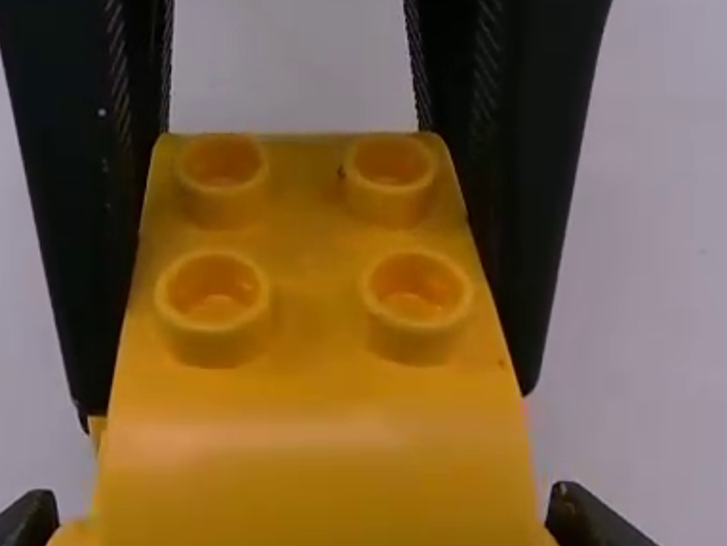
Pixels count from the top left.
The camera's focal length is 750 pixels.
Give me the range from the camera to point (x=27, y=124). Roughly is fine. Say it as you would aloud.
six centimetres
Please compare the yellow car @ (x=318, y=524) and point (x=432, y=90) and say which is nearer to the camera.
the yellow car @ (x=318, y=524)
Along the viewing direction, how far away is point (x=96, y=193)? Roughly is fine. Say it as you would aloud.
six centimetres
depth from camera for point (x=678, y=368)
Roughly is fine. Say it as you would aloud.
fourteen centimetres
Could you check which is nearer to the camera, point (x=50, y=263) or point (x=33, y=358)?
point (x=50, y=263)
